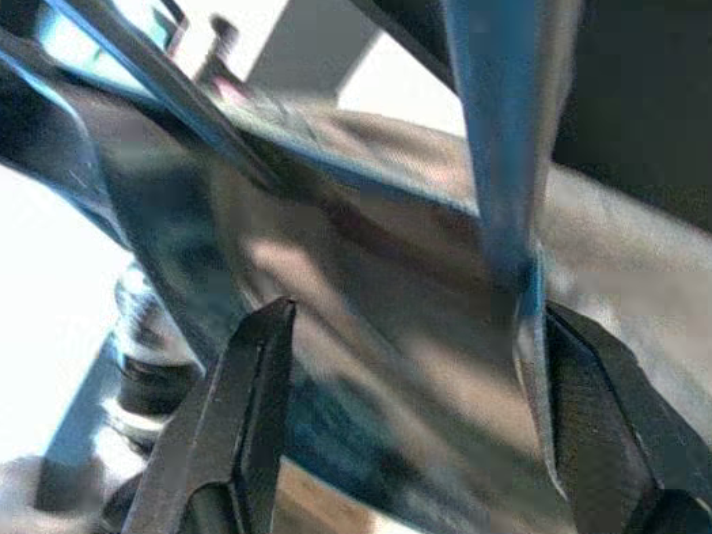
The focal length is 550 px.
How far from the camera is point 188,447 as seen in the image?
7.3 centimetres

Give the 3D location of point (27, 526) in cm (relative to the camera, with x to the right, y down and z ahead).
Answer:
(-19.0, 15.0, 32.5)

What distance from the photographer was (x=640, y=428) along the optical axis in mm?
72

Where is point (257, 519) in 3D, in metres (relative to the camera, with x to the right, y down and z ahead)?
(-0.013, 0.032, 0.072)

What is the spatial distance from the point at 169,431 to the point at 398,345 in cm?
6.0

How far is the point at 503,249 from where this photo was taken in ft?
0.306

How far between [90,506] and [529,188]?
35.4cm

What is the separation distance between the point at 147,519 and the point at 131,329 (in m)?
0.269

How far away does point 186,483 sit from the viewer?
0.227 feet

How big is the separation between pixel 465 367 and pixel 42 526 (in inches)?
12.72

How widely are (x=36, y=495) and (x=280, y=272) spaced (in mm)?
299

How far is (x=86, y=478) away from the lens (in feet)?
1.126

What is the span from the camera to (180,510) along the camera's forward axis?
0.217ft

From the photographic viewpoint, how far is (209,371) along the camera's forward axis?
8.5cm

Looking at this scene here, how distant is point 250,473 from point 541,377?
0.165 feet

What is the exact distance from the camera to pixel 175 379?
1.086 feet

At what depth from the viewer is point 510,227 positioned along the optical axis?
0.088 meters

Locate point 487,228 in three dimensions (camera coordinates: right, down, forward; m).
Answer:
(0.021, -0.006, 0.089)
